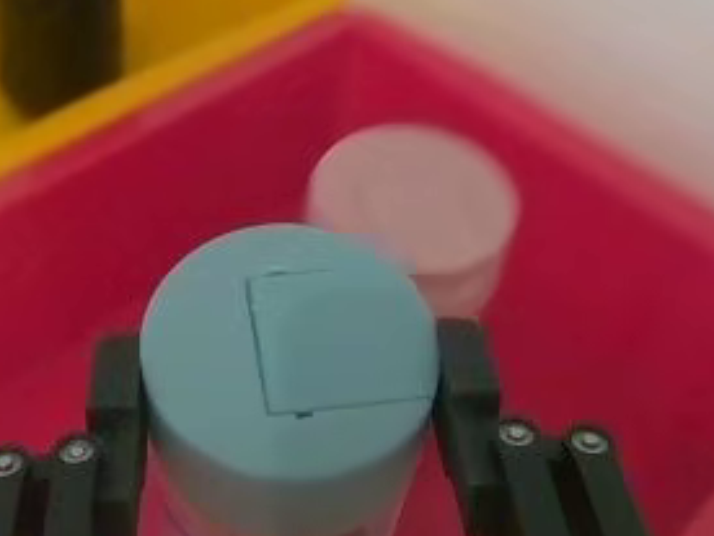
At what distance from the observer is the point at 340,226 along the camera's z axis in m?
0.233

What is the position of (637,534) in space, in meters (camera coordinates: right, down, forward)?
(0.038, 0.036, 0.147)

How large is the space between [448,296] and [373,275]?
66 mm

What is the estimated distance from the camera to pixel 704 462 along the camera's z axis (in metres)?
0.292

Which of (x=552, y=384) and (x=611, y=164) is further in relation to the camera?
(x=552, y=384)

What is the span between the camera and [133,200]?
27.8cm

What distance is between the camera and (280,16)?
0.306 meters

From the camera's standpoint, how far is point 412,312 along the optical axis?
17.0 cm

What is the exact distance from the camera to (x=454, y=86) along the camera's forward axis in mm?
294

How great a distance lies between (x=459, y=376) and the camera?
16.3 cm

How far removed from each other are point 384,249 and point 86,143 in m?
0.086

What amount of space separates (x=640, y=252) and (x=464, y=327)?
0.396ft

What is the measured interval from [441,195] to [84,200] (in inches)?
3.67

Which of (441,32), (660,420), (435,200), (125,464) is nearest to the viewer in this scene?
(125,464)

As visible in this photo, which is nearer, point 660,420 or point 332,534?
point 332,534

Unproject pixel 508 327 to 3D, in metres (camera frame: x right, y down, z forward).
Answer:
(0.045, 0.017, 0.316)

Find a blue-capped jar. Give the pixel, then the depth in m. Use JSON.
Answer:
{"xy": [288, 400], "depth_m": 0.161}

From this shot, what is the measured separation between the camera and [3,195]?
0.244 metres
